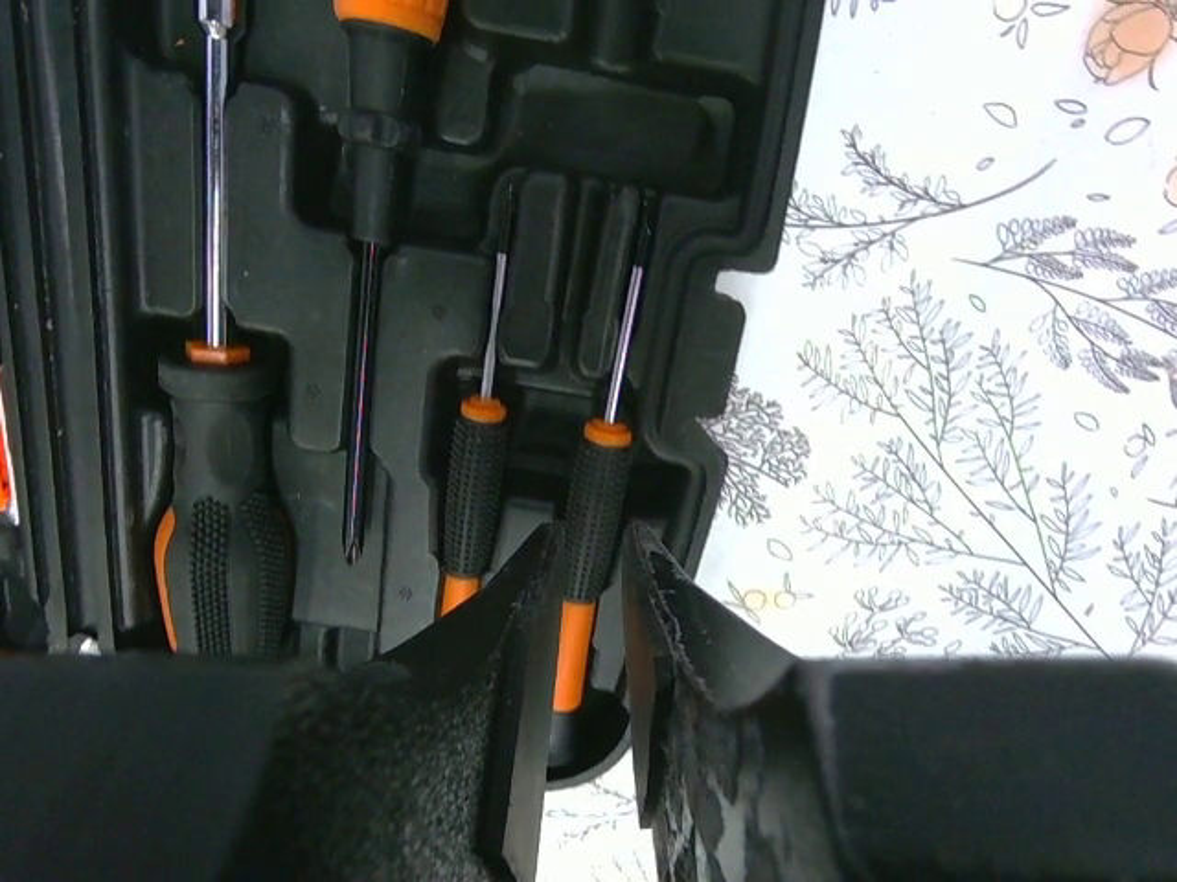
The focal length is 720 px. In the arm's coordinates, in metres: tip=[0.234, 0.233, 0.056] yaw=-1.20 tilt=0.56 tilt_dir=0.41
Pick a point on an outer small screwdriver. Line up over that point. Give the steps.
Outer small screwdriver: at (607, 445)
Spot straight below the gripper: (595, 493)
Offset right in the image ~ 0.003 m
Offset up in the image ~ 0.013 m
Image right, in the arm's axes = (cos(yaw), sin(yaw)) = (cos(-1.20), sin(-1.20)) = (0.362, -0.932)
Image up, in the arm's axes = (-sin(yaw), cos(yaw)) = (0.932, 0.362)
Move = offset right * image right + offset up * image up = 0.003 * (0.362, -0.932) + 0.013 * (0.932, 0.362) = (0.013, 0.002) m
New position = tip + move = (0.234, 0.233) + (0.013, 0.002) = (0.247, 0.235) m
Length of the move = sqrt(0.013**2 + 0.002**2) = 0.013 m
Already lined up (within 0.02 m)? 0.013 < 0.02, so yes
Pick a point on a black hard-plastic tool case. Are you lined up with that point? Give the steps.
Black hard-plastic tool case: at (591, 105)
Spot straight below the gripper: (595, 493)
Offset right in the image ~ -0.001 m
Offset up in the image ~ 0.087 m
Image right, in the arm's axes = (cos(yaw), sin(yaw)) = (cos(-1.20), sin(-1.20)) = (0.362, -0.932)
Image up, in the arm's axes = (-sin(yaw), cos(yaw)) = (0.932, 0.362)
Move = offset right * image right + offset up * image up = -0.001 * (0.362, -0.932) + 0.087 * (0.932, 0.362) = (0.081, 0.032) m
New position = tip + move = (0.234, 0.233) + (0.081, 0.032) = (0.315, 0.265) m
Length of the move = sqrt(0.081**2 + 0.032**2) = 0.087 m
Lined up (within 0.02 m)? 0.087 >= 0.02, so no
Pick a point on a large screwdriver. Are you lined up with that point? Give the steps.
Large screwdriver: at (223, 541)
Spot straight below the gripper: (595, 493)
Offset right in the image ~ -0.089 m
Offset up in the image ~ -0.009 m
Image right, in the arm's axes = (cos(yaw), sin(yaw)) = (cos(-1.20), sin(-1.20)) = (0.362, -0.932)
Image up, in the arm's axes = (-sin(yaw), cos(yaw)) = (0.932, 0.362)
Move = offset right * image right + offset up * image up = -0.089 * (0.362, -0.932) + (-0.009) * (0.932, 0.362) = (-0.041, 0.080) m
New position = tip + move = (0.234, 0.233) + (-0.041, 0.080) = (0.193, 0.313) m
Length of the move = sqrt((-0.041)**2 + 0.080**2) = 0.090 m
Lined up (within 0.02 m)? 0.090 >= 0.02, so no
